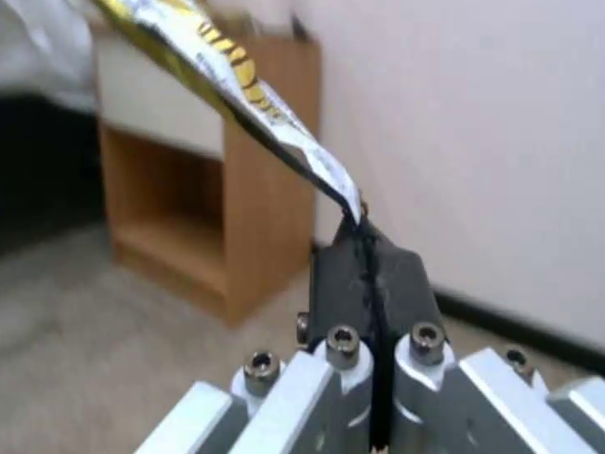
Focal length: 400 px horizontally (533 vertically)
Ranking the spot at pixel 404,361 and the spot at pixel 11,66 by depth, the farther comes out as the spot at pixel 11,66.
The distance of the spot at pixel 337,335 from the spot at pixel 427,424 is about 2.5cm.
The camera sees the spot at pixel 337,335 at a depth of 9.3cm.
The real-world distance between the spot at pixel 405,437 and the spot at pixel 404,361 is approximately 1.4cm.
